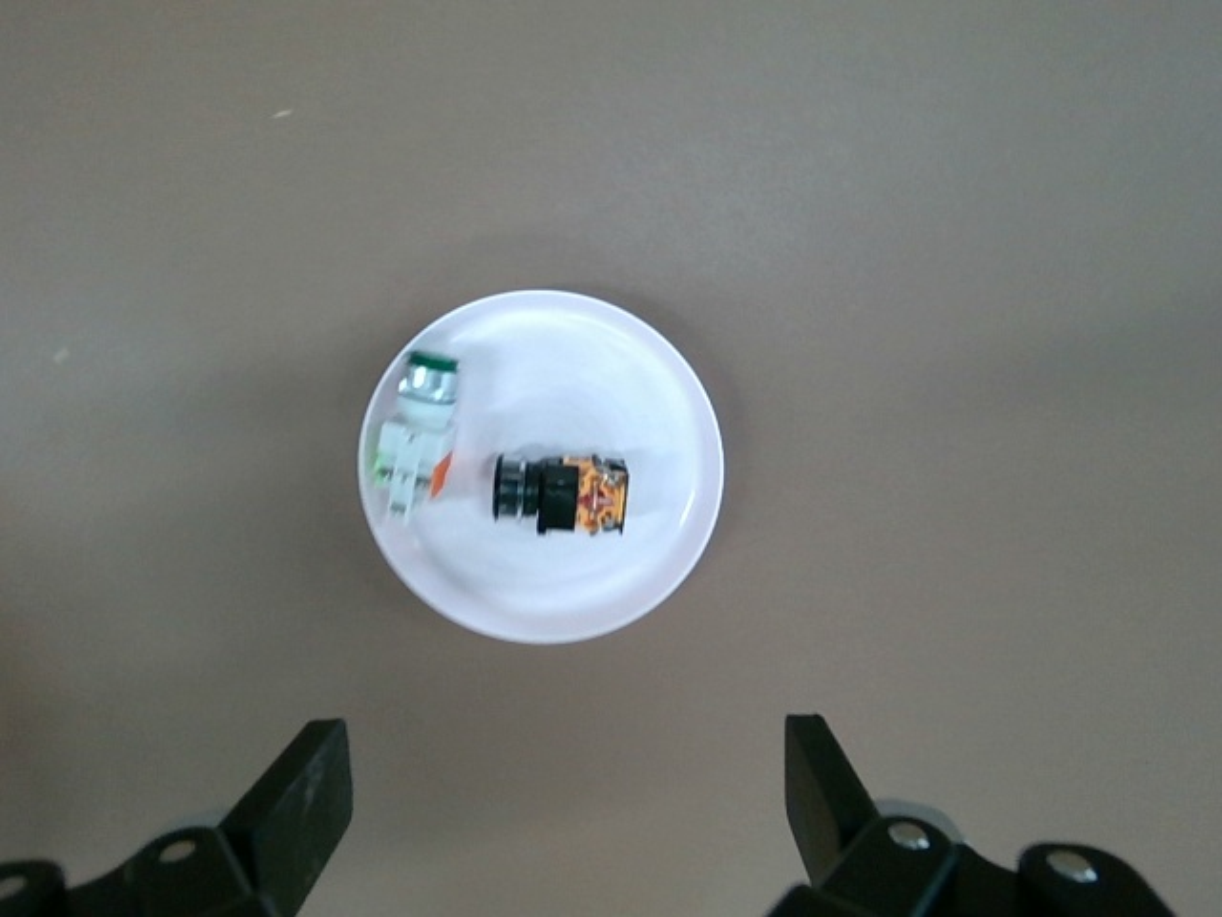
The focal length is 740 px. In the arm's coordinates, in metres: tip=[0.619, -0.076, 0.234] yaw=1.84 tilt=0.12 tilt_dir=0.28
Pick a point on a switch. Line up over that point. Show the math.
Switch: at (564, 495)
Going straight down, the gripper lands at: (588, 484)
Gap right in the picture ≈ -0.013 m
Gap up in the picture ≈ -0.005 m
Picture right, in the arm's axes = (cos(yaw), sin(yaw)) = (cos(1.84), sin(1.84)) = (-0.266, 0.964)
Picture up, in the arm's axes = (-sin(yaw), cos(yaw)) = (-0.964, -0.266)
Move = gap right × picture right + gap up × picture up = -0.013 × (-0.266, 0.964) + (-0.005) × (-0.964, -0.266) = (0.008, -0.011) m
New position = tip + move = (0.619, -0.076) + (0.008, -0.011) = (0.627, -0.087) m
Distance to move = √(0.008² + (-0.011)²) = 0.014 m
Lined up to begin with (within 0.02 m)? 0.014 < 0.02, so yes
